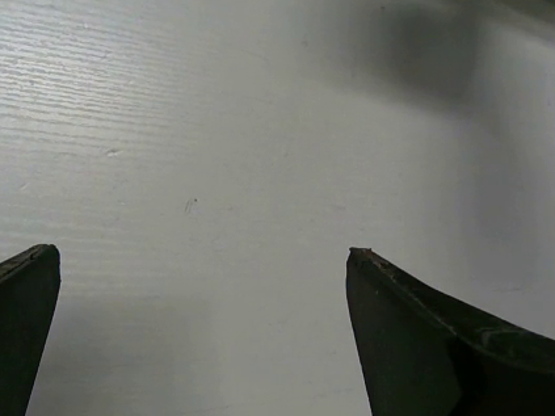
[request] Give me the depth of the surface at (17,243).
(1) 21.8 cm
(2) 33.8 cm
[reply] (1) 21.8 cm
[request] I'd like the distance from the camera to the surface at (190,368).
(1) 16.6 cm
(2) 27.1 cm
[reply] (2) 27.1 cm
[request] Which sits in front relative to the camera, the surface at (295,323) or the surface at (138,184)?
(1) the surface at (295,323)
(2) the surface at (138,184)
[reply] (2) the surface at (138,184)
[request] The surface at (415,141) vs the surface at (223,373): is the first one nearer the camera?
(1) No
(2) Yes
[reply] (1) No
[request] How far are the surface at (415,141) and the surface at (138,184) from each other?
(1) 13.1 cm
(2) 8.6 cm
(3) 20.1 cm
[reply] (3) 20.1 cm
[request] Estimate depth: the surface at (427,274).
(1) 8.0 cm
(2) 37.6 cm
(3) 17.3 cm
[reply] (2) 37.6 cm
